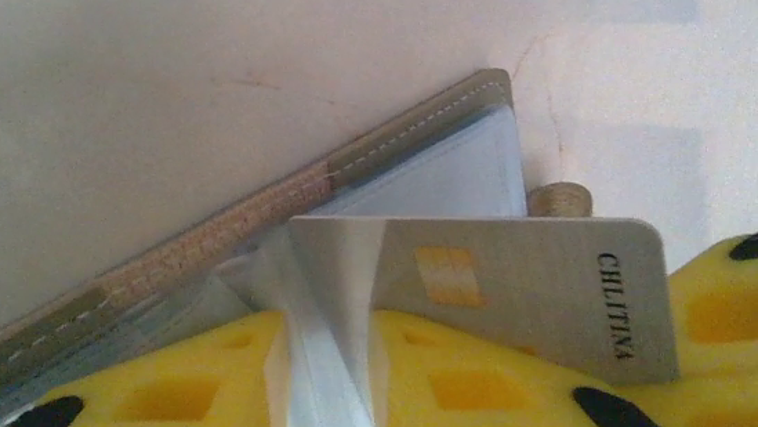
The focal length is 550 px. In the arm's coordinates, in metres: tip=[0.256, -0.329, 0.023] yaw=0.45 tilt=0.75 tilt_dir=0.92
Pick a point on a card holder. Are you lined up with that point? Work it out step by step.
Card holder: at (287, 207)
Where the gripper would land if it went straight down: (322, 334)
Offset right in the picture ≈ -0.003 m
Offset up in the picture ≈ 0.022 m
Picture right, in the arm's axes = (cos(yaw), sin(yaw)) = (cos(0.45), sin(0.45)) = (0.900, 0.435)
Picture up, in the arm's axes = (-sin(yaw), cos(yaw)) = (-0.435, 0.900)
Move = offset right × picture right + offset up × picture up = -0.003 × (0.900, 0.435) + 0.022 × (-0.435, 0.900) = (-0.012, 0.018) m
New position = tip + move = (0.256, -0.329) + (-0.012, 0.018) = (0.244, -0.311) m
Distance to move = √((-0.012)² + 0.018²) = 0.022 m
Lined up (within 0.02 m)? 0.022 ≥ 0.02, so no
